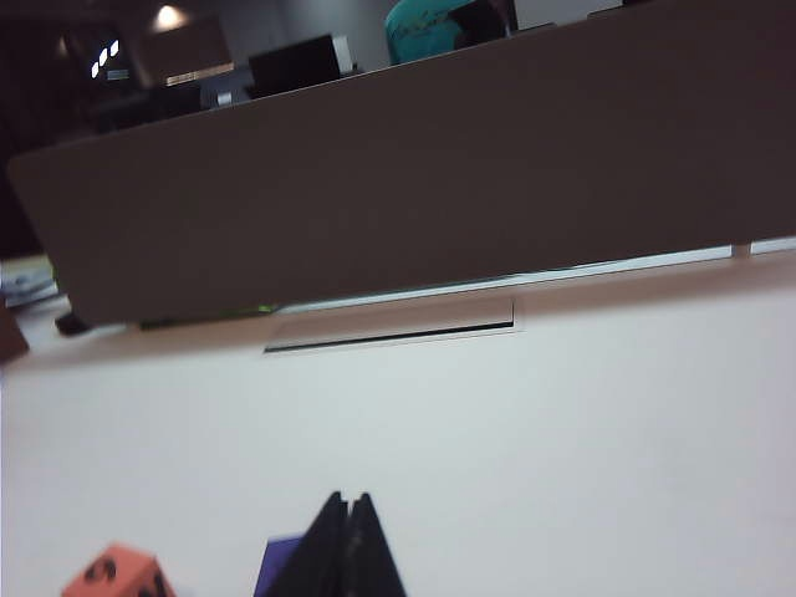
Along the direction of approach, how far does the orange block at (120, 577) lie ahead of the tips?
About 180 mm.
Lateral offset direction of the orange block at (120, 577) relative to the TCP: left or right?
Left.
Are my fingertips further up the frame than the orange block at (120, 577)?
Yes.
